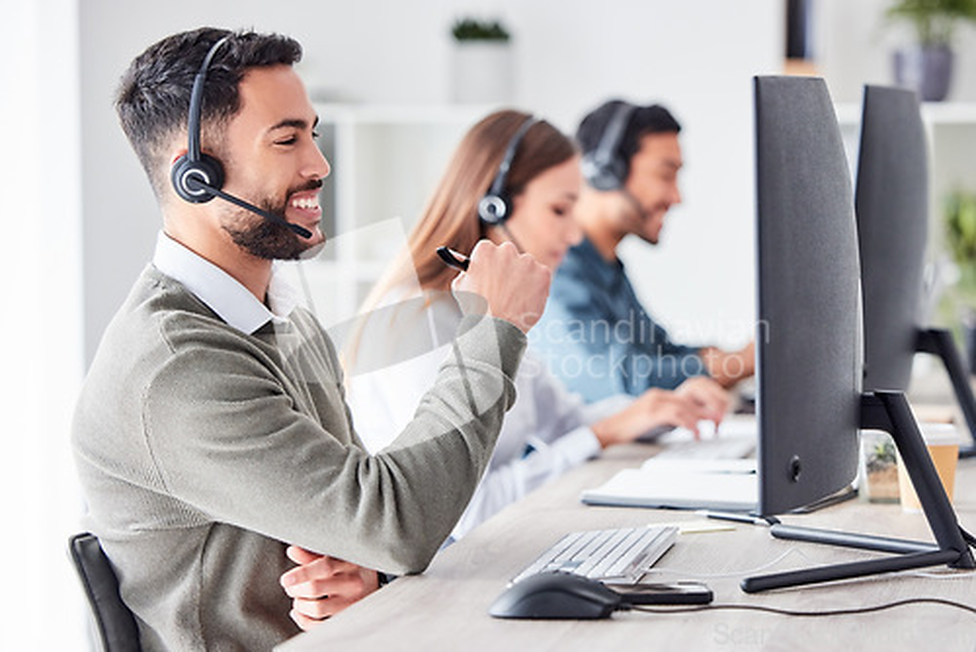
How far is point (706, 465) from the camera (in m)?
2.615
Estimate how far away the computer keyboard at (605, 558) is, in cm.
210.6
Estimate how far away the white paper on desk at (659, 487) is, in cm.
243.3
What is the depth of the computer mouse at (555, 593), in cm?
190.8
